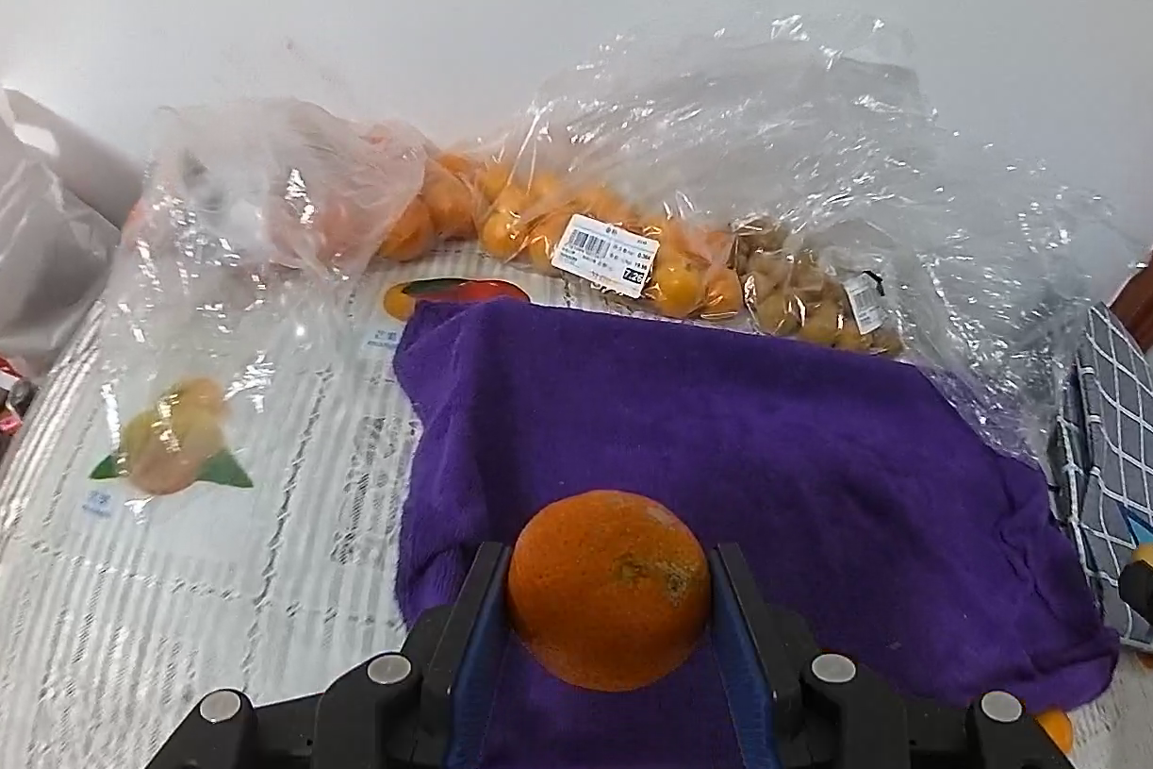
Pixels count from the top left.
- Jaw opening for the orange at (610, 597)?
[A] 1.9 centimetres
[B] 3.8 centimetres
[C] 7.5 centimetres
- [B] 3.8 centimetres
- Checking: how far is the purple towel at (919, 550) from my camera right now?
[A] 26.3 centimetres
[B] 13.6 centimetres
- [A] 26.3 centimetres
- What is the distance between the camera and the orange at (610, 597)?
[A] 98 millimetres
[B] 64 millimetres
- [A] 98 millimetres
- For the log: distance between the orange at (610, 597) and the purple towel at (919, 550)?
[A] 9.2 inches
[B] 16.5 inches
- [A] 9.2 inches
